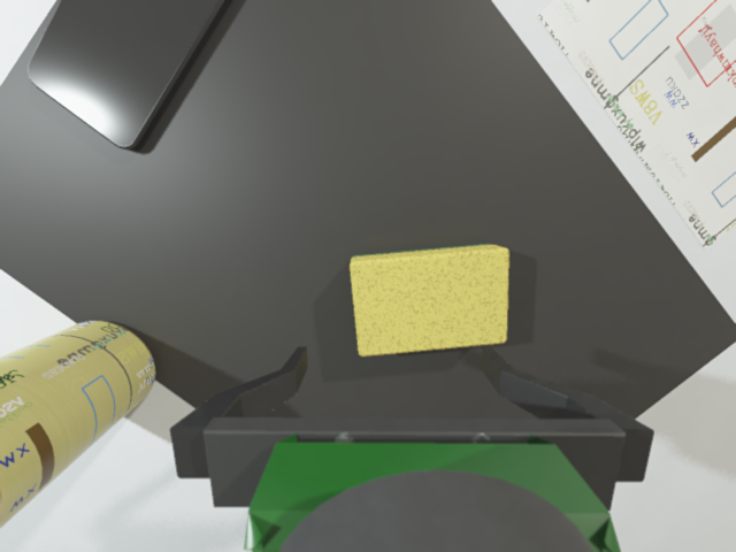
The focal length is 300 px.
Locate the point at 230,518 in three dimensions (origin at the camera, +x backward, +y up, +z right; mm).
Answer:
(-268, -219, -124)

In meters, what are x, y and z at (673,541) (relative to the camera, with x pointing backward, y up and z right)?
(-0.294, -0.263, 0.302)

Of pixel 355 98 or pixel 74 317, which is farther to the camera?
pixel 74 317

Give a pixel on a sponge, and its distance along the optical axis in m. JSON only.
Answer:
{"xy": [430, 298], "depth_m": 0.197}

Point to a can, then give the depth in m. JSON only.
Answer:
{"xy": [63, 403], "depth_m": 0.159}

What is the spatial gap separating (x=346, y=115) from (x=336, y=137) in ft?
0.05

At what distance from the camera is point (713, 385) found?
0.25 meters

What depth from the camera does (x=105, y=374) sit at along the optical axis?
0.19 m

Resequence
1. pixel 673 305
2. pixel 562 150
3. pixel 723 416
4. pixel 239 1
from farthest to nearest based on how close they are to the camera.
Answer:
pixel 723 416 > pixel 673 305 > pixel 562 150 > pixel 239 1

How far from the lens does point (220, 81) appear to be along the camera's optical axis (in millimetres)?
187

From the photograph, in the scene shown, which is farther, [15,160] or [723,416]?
[723,416]

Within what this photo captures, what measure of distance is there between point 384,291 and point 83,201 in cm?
21.2

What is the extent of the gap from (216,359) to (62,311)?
0.11 metres

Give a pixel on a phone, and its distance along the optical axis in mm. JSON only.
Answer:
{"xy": [121, 60], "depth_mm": 176}

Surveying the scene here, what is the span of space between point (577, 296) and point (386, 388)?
0.543 ft

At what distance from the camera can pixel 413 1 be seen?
181mm

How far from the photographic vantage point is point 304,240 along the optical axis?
8.35 inches

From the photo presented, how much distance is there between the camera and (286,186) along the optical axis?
20.3 cm

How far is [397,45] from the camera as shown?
0.19 metres

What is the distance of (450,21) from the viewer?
184 mm
